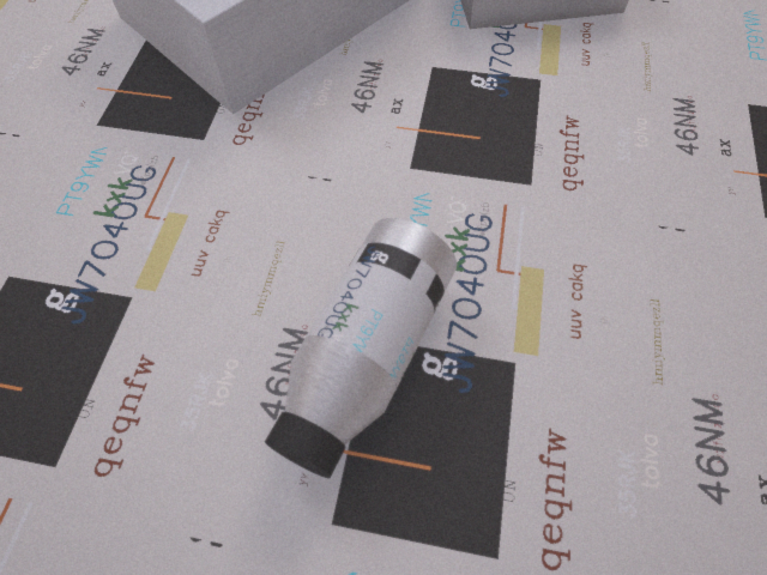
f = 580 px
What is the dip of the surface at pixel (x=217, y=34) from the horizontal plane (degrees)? 90
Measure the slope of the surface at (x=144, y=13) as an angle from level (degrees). 90
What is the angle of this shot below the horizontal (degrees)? 61
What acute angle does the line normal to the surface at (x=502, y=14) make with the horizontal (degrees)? 0
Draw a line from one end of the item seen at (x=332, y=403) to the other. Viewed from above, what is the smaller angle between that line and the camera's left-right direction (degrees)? 64
